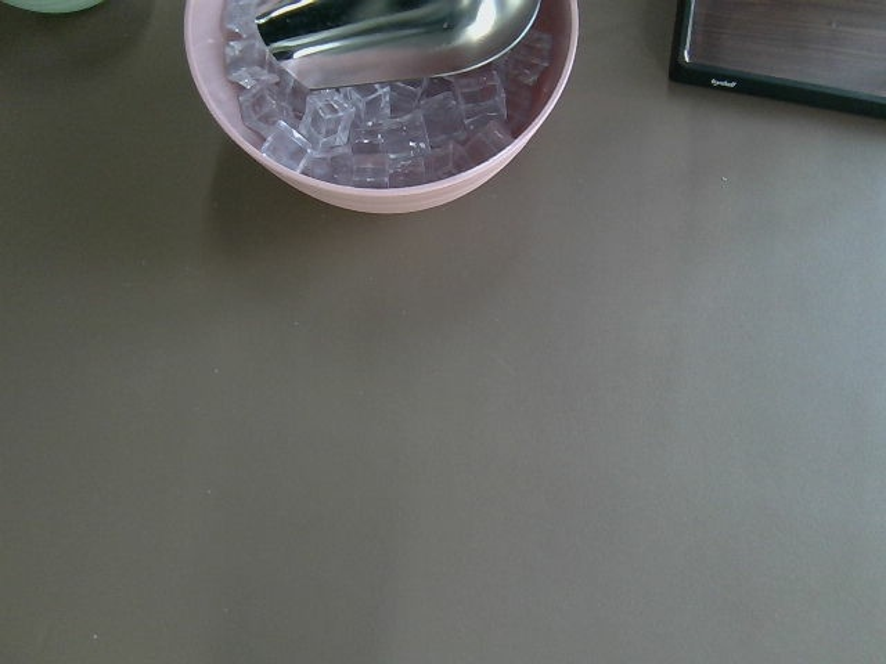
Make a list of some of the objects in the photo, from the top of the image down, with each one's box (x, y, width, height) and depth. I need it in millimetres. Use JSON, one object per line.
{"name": "pink bowl", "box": [184, 0, 395, 213], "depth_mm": 326}
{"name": "metal scoop", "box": [256, 0, 284, 89], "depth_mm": 333}
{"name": "black framed tray", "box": [670, 0, 216, 118], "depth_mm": 418}
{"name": "clear plastic cube", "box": [507, 29, 47, 57], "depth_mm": 344}
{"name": "clear plastic cube", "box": [224, 36, 54, 51], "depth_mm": 343}
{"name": "clear plastic cube", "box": [451, 66, 56, 65], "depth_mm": 342}
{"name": "clear plastic cube", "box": [389, 79, 39, 39], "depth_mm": 345}
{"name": "clear plastic cube", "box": [238, 82, 58, 56], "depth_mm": 340}
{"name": "clear plastic cube", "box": [342, 84, 48, 40], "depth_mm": 343}
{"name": "clear plastic cube", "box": [299, 90, 55, 59], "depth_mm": 343}
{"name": "clear plastic cube", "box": [419, 91, 48, 57], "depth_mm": 343}
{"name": "clear plastic cube", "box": [382, 112, 47, 46], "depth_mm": 343}
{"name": "clear plastic cube", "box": [465, 120, 49, 45], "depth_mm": 333}
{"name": "clear plastic cube", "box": [262, 122, 48, 51], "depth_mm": 338}
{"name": "clear plastic cube", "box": [425, 141, 48, 40], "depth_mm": 338}
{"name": "clear plastic cube", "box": [305, 145, 48, 40], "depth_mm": 340}
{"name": "clear plastic cube", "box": [352, 154, 38, 34], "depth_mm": 341}
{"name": "clear plastic cube", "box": [389, 156, 39, 32], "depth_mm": 341}

